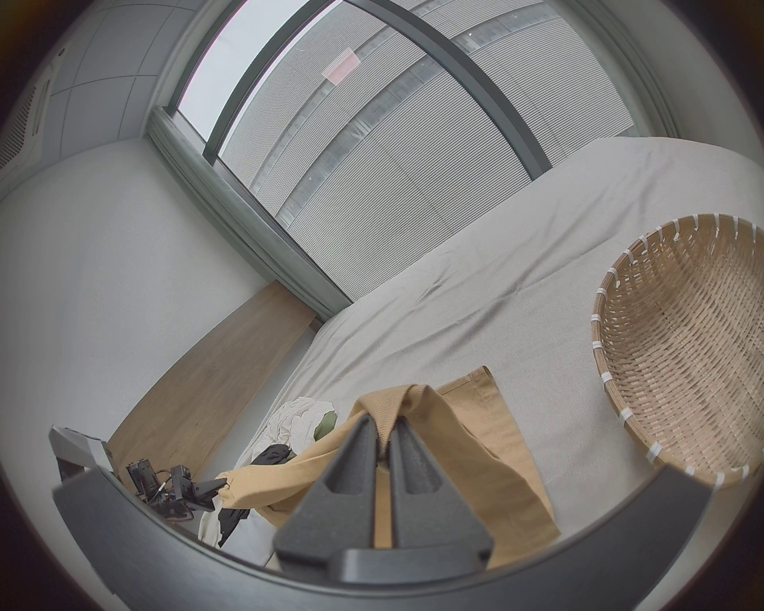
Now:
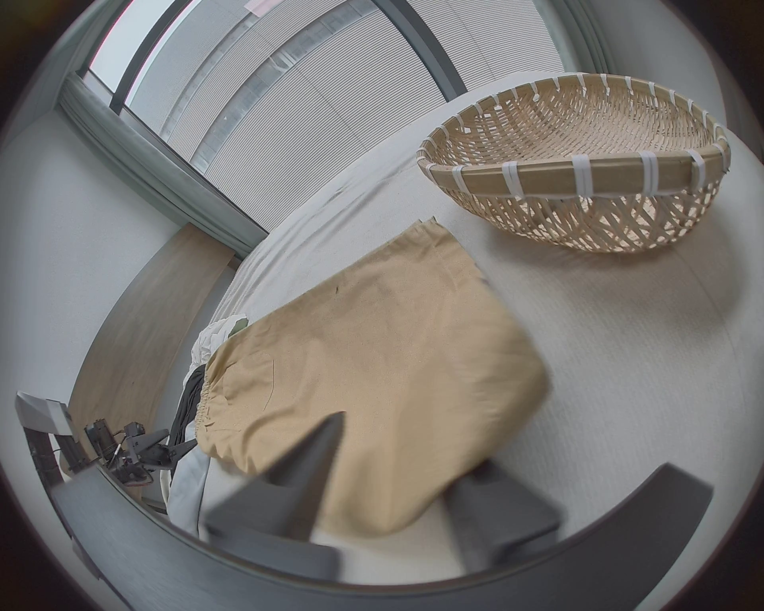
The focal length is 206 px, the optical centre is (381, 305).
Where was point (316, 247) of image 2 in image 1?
[425, 364]
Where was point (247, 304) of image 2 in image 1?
[334, 392]
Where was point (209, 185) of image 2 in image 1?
[299, 250]
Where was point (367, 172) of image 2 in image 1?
[467, 267]
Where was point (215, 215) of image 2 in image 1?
[302, 279]
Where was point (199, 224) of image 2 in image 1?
[286, 285]
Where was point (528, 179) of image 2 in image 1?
moved
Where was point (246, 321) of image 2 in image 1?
[334, 417]
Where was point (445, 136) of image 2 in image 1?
[603, 301]
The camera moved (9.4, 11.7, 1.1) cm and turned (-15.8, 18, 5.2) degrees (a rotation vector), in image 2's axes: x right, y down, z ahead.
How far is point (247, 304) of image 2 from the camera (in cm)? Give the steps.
In image 1: (334, 392)
Lens distortion: too large to triangulate
Depth by eye ≈ 53.6 cm
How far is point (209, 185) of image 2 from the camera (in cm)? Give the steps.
In image 1: (299, 250)
Lens distortion: too large to triangulate
Depth by eye ≈ 90.5 cm
